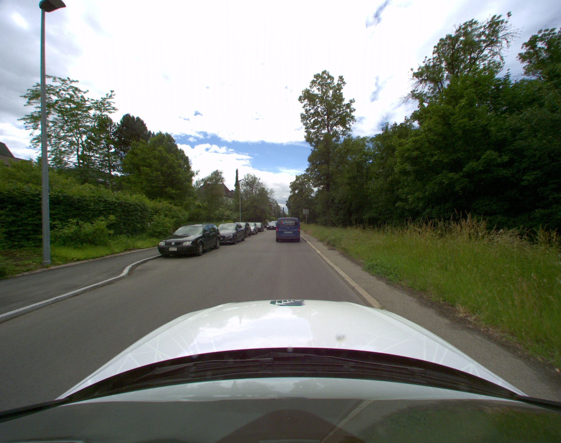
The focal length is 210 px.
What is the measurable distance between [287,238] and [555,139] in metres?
12.5

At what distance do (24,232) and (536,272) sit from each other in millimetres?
13842

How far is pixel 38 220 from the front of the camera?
7.69m

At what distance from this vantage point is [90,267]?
678 cm

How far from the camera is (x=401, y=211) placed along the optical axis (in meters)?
19.3

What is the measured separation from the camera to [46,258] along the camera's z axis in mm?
6527

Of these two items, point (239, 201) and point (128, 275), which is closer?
point (128, 275)

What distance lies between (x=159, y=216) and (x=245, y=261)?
8939mm

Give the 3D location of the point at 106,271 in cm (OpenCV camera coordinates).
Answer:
(-539, 152, 634)

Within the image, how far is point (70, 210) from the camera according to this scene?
8.37 m

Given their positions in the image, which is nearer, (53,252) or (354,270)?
(354,270)

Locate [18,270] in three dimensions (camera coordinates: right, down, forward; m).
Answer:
(-7.32, 1.38, 5.78)

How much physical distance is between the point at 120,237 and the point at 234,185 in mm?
57952

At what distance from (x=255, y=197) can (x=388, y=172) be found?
3394cm

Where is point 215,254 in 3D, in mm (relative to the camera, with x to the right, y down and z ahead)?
(-3259, 1603, 9918)

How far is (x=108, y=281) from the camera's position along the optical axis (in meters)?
5.32

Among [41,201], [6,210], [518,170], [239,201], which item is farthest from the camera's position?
[239,201]

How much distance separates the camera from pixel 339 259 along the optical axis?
8.07m

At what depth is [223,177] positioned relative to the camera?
33.6m

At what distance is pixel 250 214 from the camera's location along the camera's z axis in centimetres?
4987

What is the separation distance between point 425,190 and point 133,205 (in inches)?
647

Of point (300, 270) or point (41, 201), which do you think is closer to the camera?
point (300, 270)

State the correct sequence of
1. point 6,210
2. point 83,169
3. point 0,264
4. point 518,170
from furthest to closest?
point 83,169, point 518,170, point 6,210, point 0,264
